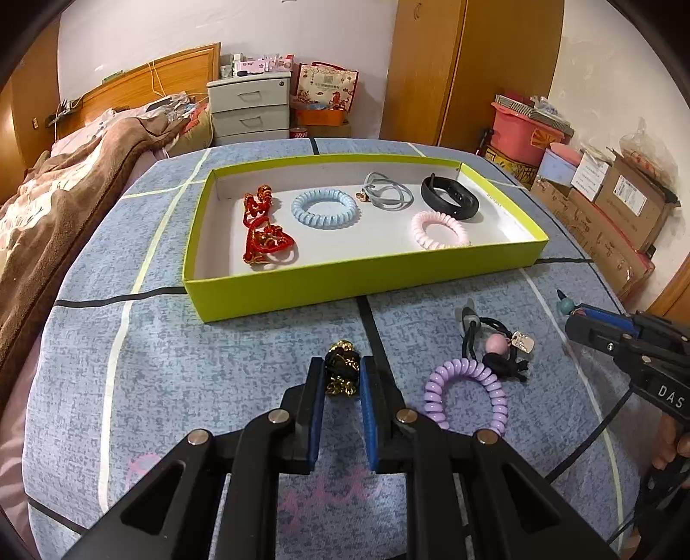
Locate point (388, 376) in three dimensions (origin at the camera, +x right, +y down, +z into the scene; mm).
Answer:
(24, 40, 129)

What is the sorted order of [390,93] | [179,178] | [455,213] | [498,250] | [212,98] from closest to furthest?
[498,250] < [455,213] < [179,178] < [212,98] < [390,93]

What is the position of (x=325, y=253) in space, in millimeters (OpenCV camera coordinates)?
(-10, -29, 181)

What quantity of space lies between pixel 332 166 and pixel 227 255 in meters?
0.137

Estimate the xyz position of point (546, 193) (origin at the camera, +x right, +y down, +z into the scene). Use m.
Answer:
(0.584, -0.294, 0.541)

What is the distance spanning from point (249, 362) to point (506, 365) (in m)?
0.140

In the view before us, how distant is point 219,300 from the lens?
12.7 cm

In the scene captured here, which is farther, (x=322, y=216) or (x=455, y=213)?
(x=455, y=213)

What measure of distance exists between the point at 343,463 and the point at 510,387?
10.5 cm

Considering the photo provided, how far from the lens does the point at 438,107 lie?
0.827 meters

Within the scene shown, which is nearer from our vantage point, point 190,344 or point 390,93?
point 190,344

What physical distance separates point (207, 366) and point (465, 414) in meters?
0.136

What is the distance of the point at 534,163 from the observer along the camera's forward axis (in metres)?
0.780

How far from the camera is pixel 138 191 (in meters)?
0.238

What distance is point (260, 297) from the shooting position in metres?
0.134

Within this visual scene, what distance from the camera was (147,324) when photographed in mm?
132

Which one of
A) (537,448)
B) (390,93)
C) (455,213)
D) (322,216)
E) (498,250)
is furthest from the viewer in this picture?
(390,93)

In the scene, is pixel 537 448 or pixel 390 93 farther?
pixel 390 93

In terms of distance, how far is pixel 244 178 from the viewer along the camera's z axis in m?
0.218

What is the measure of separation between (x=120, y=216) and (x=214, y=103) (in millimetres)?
1120

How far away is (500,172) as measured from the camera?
1.167 feet

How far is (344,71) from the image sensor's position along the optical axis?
1111 millimetres

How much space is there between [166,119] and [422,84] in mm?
1201
